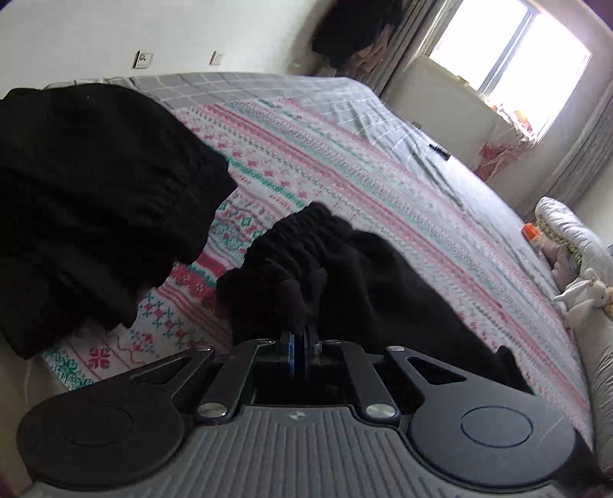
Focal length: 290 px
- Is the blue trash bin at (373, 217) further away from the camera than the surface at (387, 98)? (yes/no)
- I can't find the blue trash bin in this picture.
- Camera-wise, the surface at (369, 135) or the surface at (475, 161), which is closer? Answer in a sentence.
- Of the surface at (369, 135) and the surface at (475, 161), the lower depth value goes to the surface at (369, 135).
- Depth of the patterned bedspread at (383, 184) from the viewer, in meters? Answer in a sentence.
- Judging by eye, the patterned bedspread at (383, 184) is 0.53 meters from the camera.
